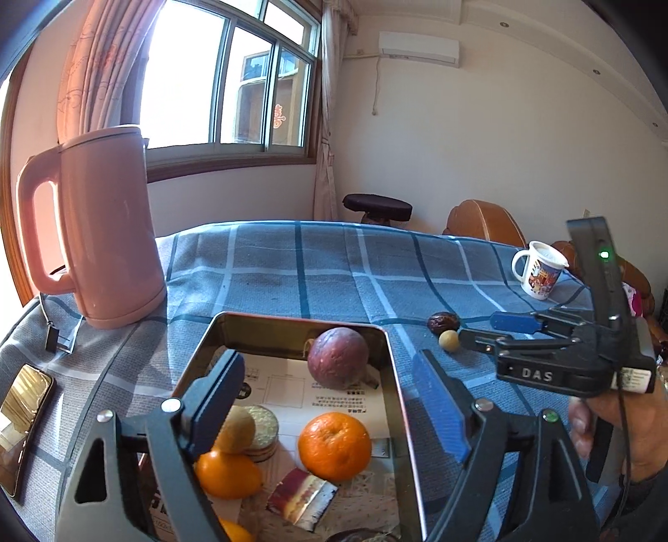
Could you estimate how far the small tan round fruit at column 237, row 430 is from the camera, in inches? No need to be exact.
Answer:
5 inches
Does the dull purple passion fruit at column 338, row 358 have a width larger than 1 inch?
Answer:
yes
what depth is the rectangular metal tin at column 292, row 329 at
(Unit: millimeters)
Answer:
217 millimeters
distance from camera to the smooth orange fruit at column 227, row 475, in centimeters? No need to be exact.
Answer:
10 centimeters
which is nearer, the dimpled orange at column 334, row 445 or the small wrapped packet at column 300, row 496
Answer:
the small wrapped packet
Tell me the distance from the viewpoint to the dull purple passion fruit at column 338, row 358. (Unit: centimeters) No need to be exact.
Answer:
18 centimeters
